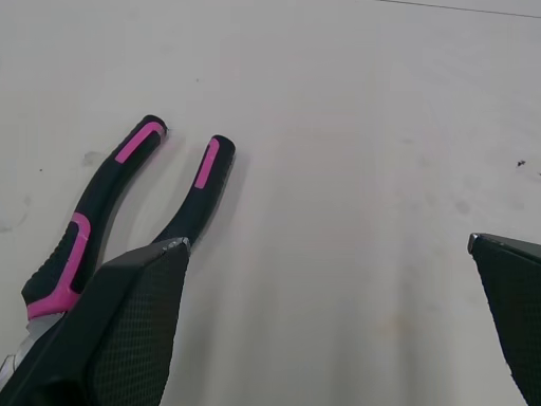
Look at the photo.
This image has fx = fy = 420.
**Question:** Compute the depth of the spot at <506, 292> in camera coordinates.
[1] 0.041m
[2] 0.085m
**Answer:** 2

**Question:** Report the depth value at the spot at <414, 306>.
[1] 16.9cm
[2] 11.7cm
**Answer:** 1

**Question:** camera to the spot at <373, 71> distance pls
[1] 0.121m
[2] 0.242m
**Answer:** 2

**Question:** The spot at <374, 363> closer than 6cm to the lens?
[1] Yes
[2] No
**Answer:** 2

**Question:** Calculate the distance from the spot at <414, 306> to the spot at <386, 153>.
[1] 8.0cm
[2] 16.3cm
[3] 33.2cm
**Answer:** 1

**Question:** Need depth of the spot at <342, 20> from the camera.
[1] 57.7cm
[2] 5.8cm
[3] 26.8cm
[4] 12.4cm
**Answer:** 3

